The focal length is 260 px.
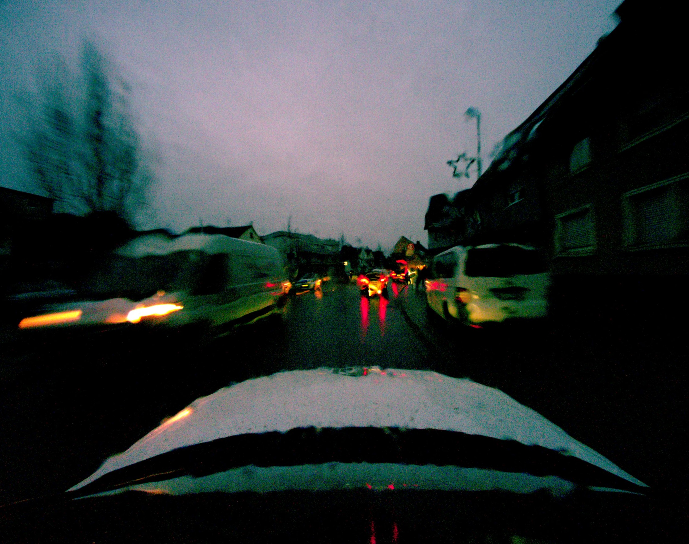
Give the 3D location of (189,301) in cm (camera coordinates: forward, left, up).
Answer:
(438, 272, -52)

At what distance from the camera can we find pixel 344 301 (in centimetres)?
1345

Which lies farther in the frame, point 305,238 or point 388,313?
point 305,238

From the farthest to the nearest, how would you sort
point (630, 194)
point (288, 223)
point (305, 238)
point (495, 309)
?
1. point (305, 238)
2. point (288, 223)
3. point (630, 194)
4. point (495, 309)

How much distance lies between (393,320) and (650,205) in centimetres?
786

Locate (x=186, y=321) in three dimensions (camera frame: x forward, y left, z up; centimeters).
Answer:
(420, 265, -82)

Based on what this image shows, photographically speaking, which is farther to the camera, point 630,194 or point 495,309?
point 630,194

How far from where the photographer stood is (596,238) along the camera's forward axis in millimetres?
8770

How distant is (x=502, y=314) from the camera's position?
15.8ft

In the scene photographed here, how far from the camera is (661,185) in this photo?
22.2 feet

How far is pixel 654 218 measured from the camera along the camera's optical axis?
7.15m

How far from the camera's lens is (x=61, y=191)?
21.0ft

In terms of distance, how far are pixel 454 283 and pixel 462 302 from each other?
41cm

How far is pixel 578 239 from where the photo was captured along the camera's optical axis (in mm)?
9825

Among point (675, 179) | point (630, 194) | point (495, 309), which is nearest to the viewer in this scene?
point (495, 309)

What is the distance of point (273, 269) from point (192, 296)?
3.64 m

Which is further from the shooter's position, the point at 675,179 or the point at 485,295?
the point at 675,179

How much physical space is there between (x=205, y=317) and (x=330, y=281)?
111ft

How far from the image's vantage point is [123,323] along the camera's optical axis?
12.8ft

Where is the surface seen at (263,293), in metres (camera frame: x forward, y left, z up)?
(7.12, 2.38, -0.64)

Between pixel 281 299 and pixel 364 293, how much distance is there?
9.66 meters

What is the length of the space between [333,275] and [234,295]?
111 ft

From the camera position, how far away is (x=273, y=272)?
792 cm
